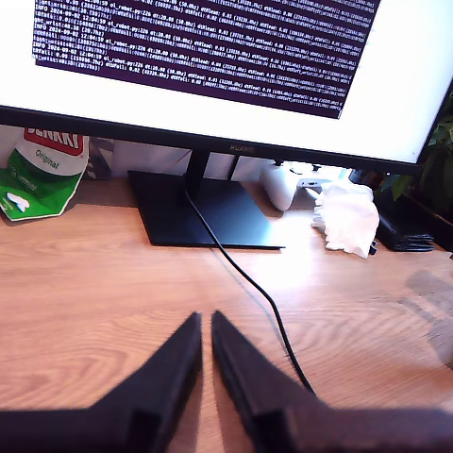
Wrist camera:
[request] Planning a pinch grasp: is the white tissue near <345, 216> narrower than the 20cm finger gap? Yes or no?
[reply] yes
[request] Can you tell how far the monitor stand is from the camera?
[reply] Around 57.8cm.
[request] the green packet vs the white tissue near <345, 216>, which is further away
[reply] The white tissue is farther.
